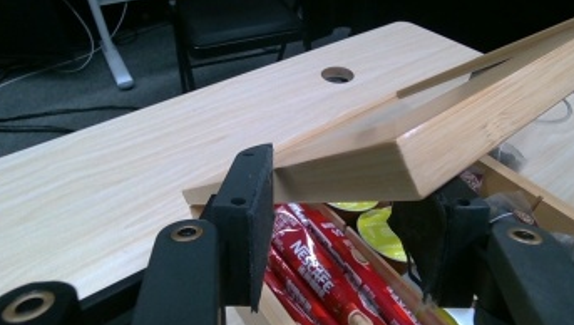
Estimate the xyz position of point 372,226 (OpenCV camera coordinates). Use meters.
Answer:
(0.060, 0.045, 0.251)

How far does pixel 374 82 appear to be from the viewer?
0.53 meters

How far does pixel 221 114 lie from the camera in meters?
0.47

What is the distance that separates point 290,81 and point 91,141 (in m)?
0.27

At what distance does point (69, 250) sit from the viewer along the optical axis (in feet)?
1.07

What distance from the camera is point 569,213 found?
0.839 ft

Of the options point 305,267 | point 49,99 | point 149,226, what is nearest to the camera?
point 305,267

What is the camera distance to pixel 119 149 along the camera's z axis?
424mm

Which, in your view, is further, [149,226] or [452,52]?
[452,52]

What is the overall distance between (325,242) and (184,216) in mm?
167

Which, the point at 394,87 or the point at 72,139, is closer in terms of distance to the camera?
the point at 72,139

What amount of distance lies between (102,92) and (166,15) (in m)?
0.82

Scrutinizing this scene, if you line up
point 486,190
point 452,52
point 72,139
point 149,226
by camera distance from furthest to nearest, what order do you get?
point 452,52
point 72,139
point 149,226
point 486,190

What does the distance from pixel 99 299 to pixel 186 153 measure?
0.37 metres

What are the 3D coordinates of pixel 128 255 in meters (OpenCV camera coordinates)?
(-0.138, 0.081, 0.322)

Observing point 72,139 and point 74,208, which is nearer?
point 74,208

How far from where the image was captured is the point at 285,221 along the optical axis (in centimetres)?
24.6

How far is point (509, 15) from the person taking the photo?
0.98 metres

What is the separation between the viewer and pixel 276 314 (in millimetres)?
206

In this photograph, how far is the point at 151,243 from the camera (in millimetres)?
330

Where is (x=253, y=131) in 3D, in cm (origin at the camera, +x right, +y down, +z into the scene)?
(-4.0, -3.8, 44.7)

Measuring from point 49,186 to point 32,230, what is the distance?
0.185 ft

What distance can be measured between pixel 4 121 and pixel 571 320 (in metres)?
1.89
